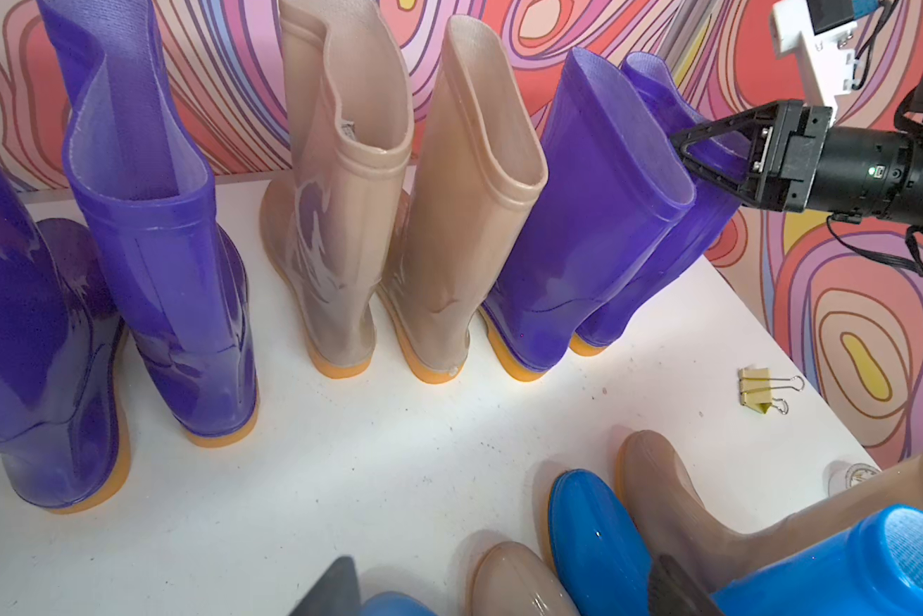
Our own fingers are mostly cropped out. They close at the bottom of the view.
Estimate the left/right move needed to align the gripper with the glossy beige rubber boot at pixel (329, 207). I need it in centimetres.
10.4 cm to the left or so.

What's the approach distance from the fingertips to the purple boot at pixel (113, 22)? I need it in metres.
Approx. 0.200 m.

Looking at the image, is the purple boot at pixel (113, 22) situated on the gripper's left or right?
The answer is left.

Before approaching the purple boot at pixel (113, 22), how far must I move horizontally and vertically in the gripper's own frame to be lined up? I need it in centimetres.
You'd move 18.7 cm to the left and 10.4 cm up.

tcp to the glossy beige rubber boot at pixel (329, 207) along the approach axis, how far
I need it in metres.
Around 0.219 m to go.

